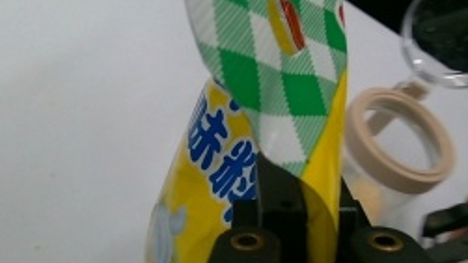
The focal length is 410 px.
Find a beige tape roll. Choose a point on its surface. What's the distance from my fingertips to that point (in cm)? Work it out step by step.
Where the fingertips would meet: pixel (286, 194), depth: about 11.2 cm
Beige tape roll: pixel (405, 178), depth: about 24.7 cm
Ahead = object depth - fingertip depth = 24.7 - 11.2 = 13.5 cm
Right of the fingertips: about 8.6 cm
Down from the fingertips: about -0.2 cm
Total distance = sqrt(ahead^2 + right^2 + down^2) = sqrt(13.5^2 + 8.6^2 + (-0.2)^2) = 16.0 cm
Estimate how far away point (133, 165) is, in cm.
29.4
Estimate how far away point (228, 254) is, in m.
0.071
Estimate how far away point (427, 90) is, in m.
0.292
